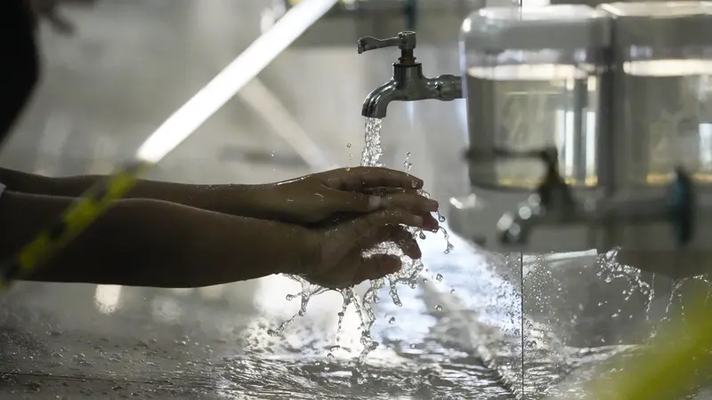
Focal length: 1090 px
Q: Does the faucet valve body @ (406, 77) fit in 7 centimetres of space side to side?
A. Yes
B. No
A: B
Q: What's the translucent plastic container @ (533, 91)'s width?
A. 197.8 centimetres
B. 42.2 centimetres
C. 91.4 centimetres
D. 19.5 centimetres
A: D
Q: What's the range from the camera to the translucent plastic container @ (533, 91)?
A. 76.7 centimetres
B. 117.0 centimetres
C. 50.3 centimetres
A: B
